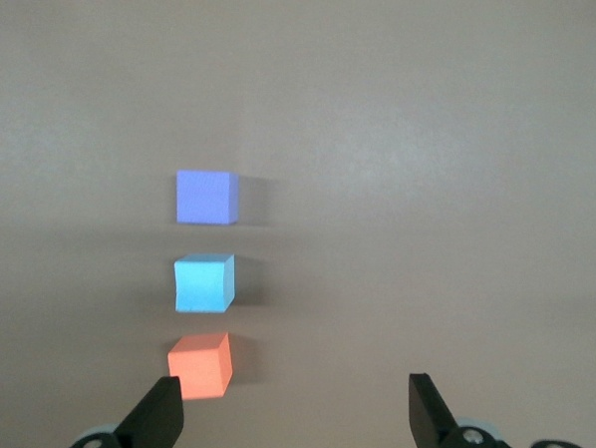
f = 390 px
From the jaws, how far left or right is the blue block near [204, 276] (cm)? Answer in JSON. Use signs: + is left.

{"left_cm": 12.3}

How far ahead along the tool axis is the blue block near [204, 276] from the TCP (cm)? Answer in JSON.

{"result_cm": 29.0}

